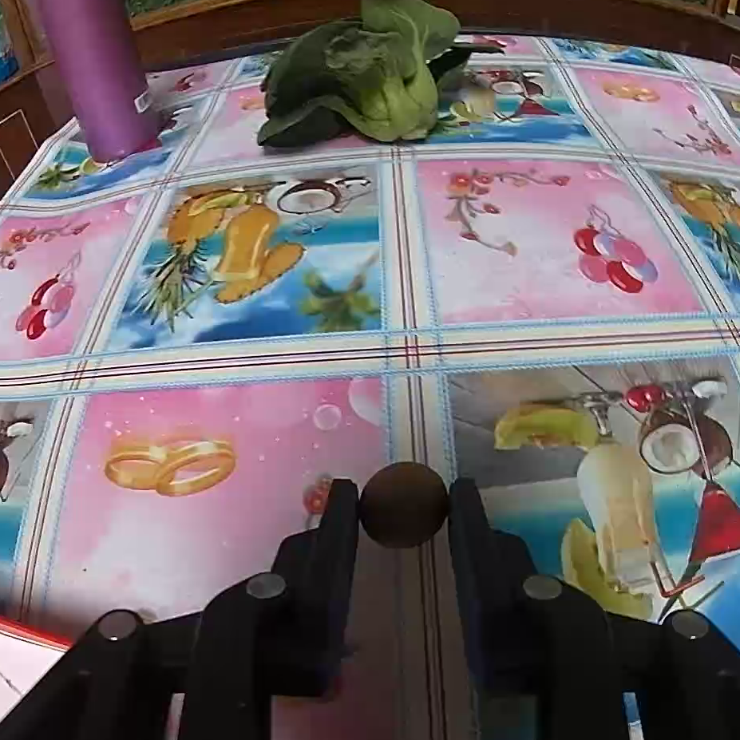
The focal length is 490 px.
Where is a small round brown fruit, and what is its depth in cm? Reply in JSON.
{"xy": [403, 505], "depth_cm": 11.6}
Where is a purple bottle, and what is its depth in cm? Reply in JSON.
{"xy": [86, 30], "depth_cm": 21.8}
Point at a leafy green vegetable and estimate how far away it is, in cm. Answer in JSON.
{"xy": [373, 70], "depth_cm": 22.6}
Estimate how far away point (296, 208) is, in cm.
23.9
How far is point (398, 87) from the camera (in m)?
0.238
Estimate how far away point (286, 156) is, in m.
0.273
